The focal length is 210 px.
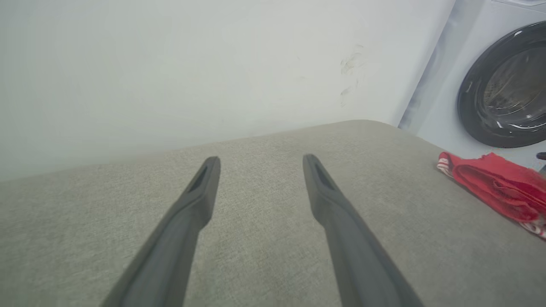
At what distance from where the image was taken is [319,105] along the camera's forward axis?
0.691 meters

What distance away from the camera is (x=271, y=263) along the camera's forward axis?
0.173m

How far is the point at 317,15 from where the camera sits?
0.533 metres

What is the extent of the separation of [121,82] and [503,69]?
48.43 inches

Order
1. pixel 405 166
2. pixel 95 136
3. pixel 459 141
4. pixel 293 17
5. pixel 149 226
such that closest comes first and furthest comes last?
pixel 149 226 → pixel 405 166 → pixel 95 136 → pixel 293 17 → pixel 459 141

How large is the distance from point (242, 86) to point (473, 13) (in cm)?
90.4

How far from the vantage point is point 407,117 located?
1.001 meters

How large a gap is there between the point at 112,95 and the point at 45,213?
265 mm

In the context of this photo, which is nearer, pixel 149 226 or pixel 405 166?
pixel 149 226

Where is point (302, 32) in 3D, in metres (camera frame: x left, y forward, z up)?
(-0.079, 0.533, 0.292)

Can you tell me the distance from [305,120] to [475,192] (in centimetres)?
46.3

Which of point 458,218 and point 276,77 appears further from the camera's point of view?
point 276,77

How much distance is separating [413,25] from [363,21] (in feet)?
0.917

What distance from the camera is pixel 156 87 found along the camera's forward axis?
41.8 cm

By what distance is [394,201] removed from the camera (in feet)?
0.852

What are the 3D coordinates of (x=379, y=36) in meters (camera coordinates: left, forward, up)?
(-0.356, 0.683, 0.363)

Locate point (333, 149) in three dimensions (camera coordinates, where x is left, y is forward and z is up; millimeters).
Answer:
(-106, 362, -5)

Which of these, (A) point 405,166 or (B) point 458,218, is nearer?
(B) point 458,218

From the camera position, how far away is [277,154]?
12.85 inches

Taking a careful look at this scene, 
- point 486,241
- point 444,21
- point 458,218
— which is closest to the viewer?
point 486,241

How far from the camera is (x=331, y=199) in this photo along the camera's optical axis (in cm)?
7.8

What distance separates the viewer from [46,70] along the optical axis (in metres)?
0.318

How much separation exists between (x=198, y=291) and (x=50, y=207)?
182mm
